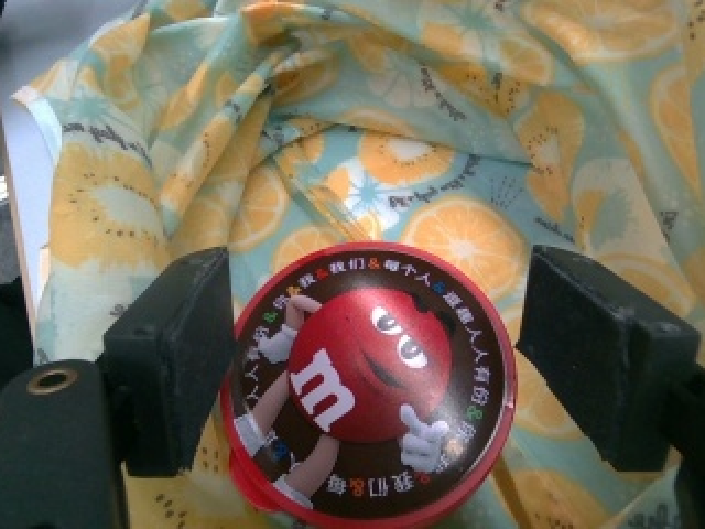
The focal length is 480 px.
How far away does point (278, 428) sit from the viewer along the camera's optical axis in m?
0.097

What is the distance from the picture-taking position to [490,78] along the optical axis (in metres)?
0.191

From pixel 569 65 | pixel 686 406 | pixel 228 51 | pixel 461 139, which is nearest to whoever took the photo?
pixel 686 406

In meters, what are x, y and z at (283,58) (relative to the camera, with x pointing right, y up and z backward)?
(-0.031, 0.093, -0.215)

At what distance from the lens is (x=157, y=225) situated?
5.01 inches

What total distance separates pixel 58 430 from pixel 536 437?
147 mm

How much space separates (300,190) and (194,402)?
15.2cm

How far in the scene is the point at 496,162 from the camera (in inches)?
8.64

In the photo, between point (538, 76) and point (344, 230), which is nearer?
point (538, 76)

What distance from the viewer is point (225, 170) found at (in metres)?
0.207

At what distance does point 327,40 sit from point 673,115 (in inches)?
5.76

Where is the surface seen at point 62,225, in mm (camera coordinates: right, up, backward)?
(-67, 9, -111)

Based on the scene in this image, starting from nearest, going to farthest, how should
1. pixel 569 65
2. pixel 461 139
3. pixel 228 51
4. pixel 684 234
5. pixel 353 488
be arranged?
1. pixel 353 488
2. pixel 684 234
3. pixel 569 65
4. pixel 228 51
5. pixel 461 139

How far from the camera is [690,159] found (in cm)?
12.5

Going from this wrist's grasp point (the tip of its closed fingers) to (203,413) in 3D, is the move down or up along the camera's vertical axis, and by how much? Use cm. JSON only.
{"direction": "down", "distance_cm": 1.8}

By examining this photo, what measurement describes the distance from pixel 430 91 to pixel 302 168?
0.224ft

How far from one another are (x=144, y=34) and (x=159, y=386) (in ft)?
0.586

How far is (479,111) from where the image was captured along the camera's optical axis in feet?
0.699

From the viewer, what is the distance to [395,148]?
0.231 m

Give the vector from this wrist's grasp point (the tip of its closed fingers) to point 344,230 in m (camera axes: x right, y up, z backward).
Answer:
(-0.012, 0.021, -0.091)

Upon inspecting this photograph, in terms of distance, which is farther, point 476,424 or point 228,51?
point 228,51

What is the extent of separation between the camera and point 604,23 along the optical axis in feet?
0.483

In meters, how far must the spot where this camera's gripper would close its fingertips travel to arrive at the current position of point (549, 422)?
0.090

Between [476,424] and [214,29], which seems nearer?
[476,424]

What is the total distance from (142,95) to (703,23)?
194mm

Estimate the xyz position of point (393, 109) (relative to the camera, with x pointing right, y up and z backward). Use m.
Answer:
(0.019, 0.073, -0.226)

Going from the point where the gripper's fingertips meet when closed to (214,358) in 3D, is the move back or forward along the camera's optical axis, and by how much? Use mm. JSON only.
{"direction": "back", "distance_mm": 29}
